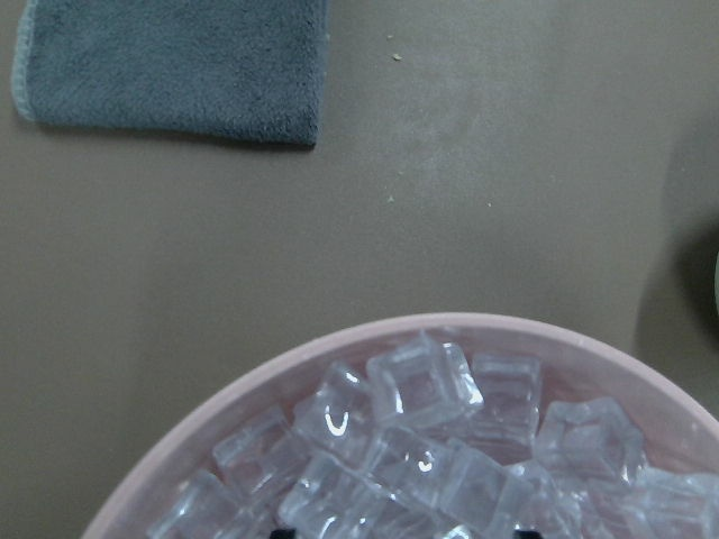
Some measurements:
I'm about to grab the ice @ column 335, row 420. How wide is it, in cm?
2.2 centimeters
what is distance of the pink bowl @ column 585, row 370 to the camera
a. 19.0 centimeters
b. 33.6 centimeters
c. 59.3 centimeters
a.
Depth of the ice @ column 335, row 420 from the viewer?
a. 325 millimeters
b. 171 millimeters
b.
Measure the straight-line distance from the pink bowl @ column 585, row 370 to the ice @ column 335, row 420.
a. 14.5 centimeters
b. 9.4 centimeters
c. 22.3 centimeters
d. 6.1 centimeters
b.
